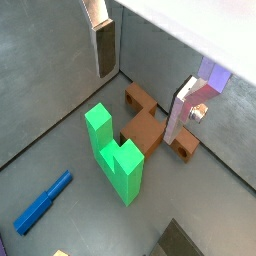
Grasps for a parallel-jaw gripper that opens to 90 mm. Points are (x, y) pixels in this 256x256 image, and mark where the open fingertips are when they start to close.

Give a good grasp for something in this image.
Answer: [[37, 189], [54, 221]]

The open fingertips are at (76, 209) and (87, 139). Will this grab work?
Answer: No

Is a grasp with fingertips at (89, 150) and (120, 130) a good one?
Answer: Yes

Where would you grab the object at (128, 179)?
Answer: [[92, 156], [122, 129]]

